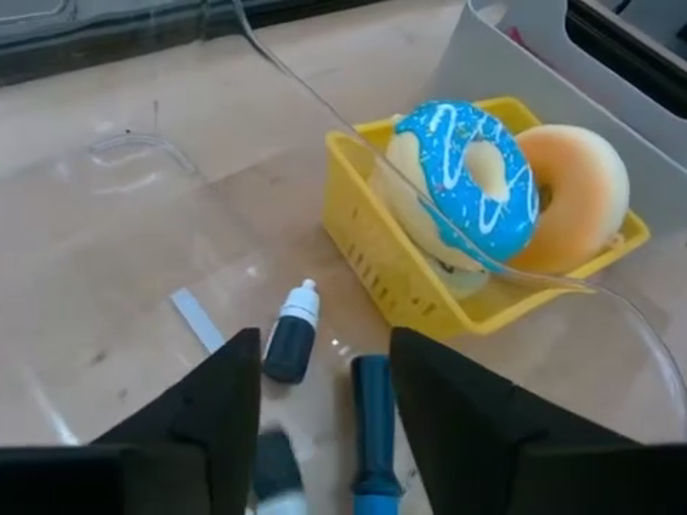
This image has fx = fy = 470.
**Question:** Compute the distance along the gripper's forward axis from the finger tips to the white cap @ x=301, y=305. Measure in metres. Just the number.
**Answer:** 0.095

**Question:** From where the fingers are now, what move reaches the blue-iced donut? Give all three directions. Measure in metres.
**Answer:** right by 0.081; up by 0.008; forward by 0.100

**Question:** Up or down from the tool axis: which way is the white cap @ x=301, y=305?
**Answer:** down

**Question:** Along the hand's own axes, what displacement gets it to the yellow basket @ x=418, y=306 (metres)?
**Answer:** right by 0.049; down by 0.032; forward by 0.087

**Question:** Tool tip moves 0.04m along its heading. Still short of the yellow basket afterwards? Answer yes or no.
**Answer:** Yes.

